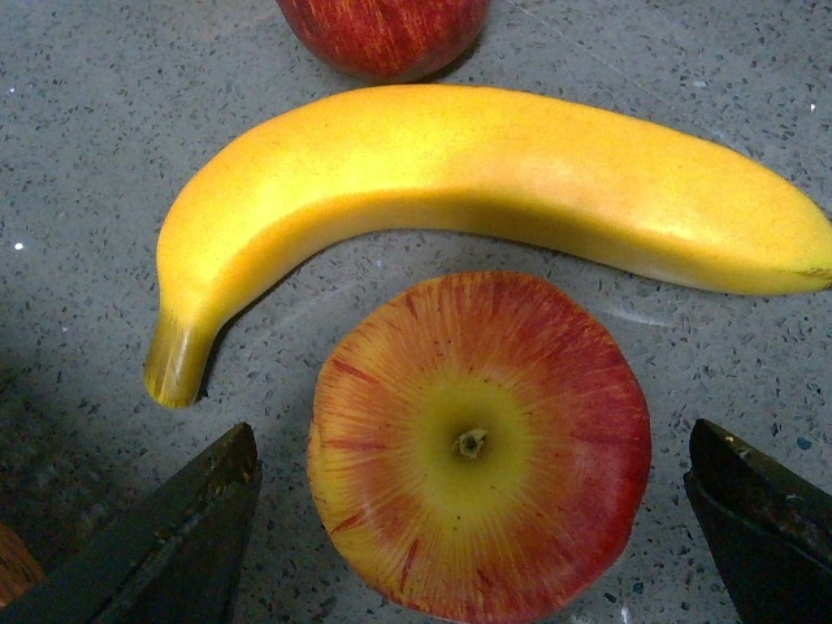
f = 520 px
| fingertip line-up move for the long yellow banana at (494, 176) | right by 1.2 cm, up by 3.5 cm |
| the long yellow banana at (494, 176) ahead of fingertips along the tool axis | 5.7 cm |
